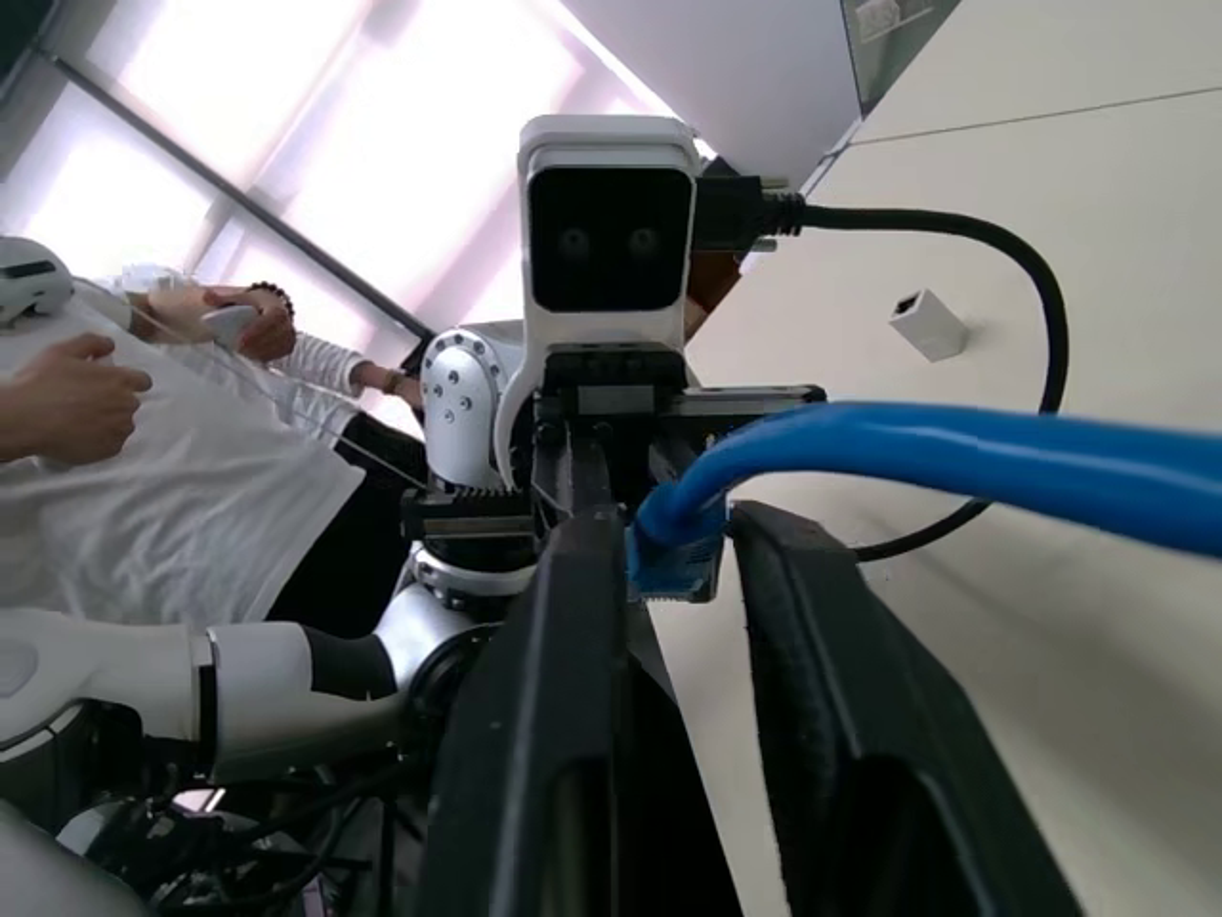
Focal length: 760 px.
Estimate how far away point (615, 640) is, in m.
0.07
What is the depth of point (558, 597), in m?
0.07
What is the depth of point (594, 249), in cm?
18.6
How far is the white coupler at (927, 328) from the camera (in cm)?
35.1
